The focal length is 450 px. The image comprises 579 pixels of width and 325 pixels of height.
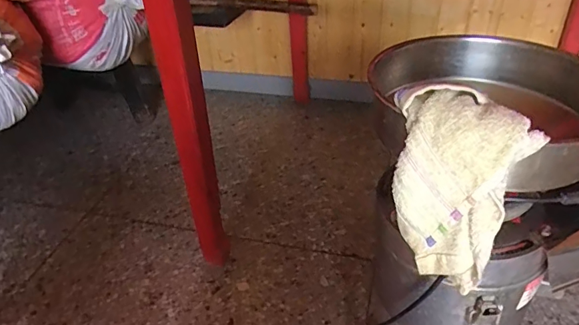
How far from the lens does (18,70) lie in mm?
940

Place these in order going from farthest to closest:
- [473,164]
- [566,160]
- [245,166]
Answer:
[245,166] → [566,160] → [473,164]

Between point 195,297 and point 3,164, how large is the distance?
3.067 ft

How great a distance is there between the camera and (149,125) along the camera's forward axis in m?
1.540

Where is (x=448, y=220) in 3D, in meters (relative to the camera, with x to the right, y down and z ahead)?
(0.138, 0.050, 0.386)

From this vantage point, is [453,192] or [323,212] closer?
[453,192]

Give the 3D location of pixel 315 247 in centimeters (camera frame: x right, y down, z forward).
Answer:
(6.3, 20.9, 109.5)

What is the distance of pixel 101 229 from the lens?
4.017 feet

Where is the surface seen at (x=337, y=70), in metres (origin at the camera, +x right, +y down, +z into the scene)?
(0.168, -0.321, 1.547)

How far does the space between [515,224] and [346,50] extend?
1.065m

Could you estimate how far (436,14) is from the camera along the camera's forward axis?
140.9 cm

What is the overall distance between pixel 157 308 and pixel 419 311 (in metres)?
0.626

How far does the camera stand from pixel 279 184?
1.293 metres

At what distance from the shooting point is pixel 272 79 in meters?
1.672

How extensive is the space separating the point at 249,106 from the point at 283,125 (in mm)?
182

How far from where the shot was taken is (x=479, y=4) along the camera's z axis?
1.310 meters

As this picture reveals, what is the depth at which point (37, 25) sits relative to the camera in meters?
1.064

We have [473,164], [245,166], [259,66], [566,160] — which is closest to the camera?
[473,164]

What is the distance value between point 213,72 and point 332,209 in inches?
30.99

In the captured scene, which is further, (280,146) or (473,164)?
(280,146)

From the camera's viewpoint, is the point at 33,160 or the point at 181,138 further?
the point at 33,160

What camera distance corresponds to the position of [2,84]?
923 millimetres

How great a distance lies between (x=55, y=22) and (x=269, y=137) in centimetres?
69.1
